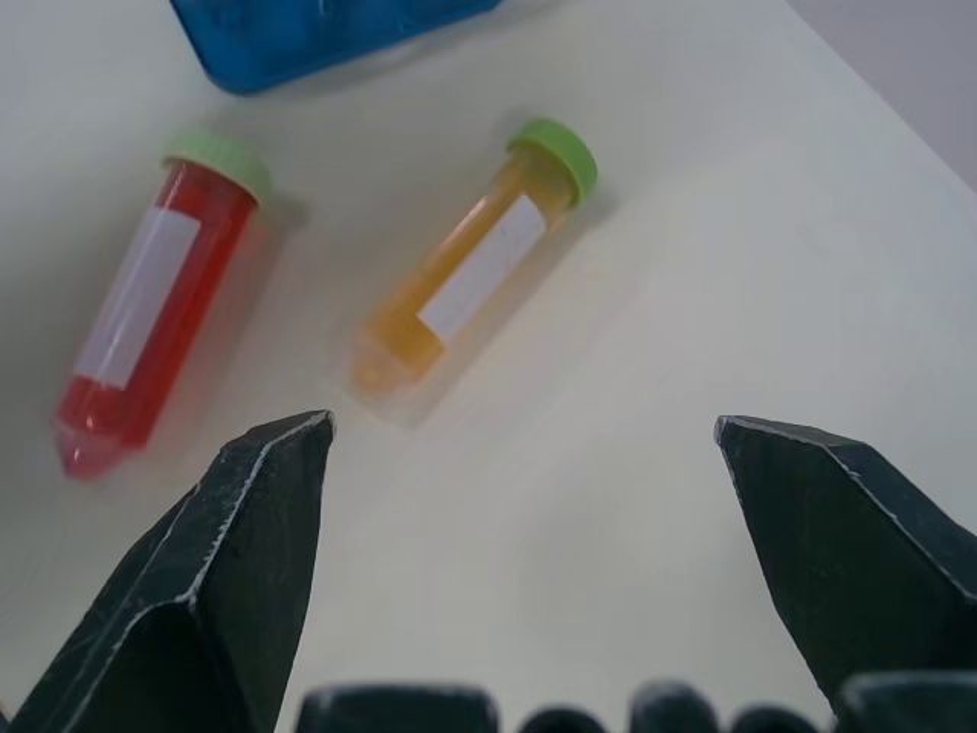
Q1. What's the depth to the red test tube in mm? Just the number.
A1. 186

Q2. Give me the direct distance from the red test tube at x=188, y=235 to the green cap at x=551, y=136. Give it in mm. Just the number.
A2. 122

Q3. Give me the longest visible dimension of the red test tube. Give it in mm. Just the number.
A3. 113

